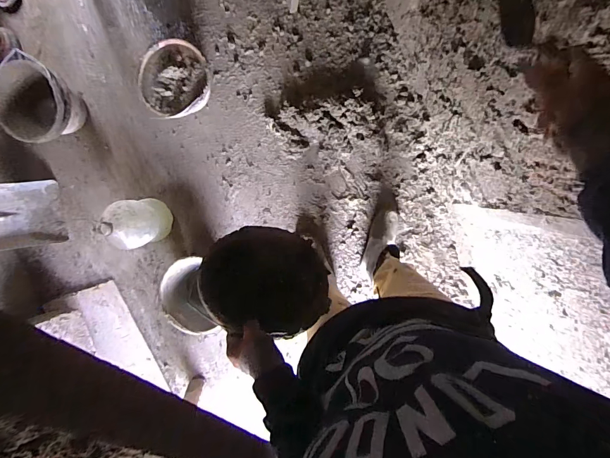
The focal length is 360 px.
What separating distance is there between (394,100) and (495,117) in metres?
0.54

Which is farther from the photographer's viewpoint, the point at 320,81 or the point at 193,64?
the point at 320,81

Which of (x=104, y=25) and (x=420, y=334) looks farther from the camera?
(x=104, y=25)

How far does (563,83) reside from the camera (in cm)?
38.9

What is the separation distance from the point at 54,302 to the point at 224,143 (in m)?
0.88

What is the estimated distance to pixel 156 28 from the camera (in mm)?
1299

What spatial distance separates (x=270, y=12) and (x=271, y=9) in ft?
0.04

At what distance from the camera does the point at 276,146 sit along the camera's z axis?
1.34 m

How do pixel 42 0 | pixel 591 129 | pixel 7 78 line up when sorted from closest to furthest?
1. pixel 591 129
2. pixel 7 78
3. pixel 42 0

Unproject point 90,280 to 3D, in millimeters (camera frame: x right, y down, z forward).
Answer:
(-822, 198, 1390)

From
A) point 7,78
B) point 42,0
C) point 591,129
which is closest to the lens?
point 591,129

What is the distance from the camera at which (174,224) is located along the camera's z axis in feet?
4.54

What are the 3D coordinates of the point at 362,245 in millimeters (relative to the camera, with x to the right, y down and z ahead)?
(219, 63, 1369)

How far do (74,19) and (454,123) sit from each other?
135.1cm

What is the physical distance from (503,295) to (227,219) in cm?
96.8

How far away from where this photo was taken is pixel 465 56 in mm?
870

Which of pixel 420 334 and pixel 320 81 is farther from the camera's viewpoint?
pixel 320 81

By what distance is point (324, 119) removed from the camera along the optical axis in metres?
1.28

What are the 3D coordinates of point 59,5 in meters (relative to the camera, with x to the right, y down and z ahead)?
(-0.872, -0.794, 1.286)

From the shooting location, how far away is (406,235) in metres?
1.37

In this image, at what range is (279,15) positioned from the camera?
1.28 meters

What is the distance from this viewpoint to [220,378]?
4.645 feet

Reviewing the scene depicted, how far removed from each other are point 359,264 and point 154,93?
0.92m
